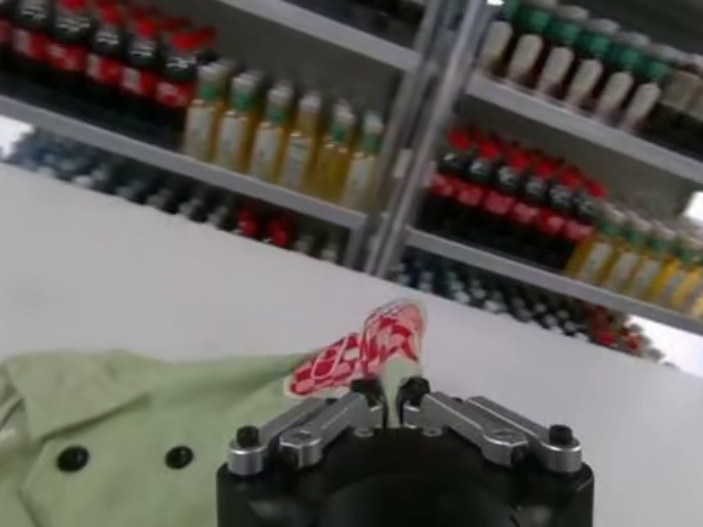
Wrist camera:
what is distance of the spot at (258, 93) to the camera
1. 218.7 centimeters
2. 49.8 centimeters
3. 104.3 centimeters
3
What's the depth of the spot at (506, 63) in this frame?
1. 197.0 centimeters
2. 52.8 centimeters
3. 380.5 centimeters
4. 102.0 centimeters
4
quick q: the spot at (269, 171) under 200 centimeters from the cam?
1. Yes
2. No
1
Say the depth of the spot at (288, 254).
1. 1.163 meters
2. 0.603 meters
2
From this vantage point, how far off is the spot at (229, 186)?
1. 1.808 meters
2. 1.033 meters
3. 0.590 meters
2
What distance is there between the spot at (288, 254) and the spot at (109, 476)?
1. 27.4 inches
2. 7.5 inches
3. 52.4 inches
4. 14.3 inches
4
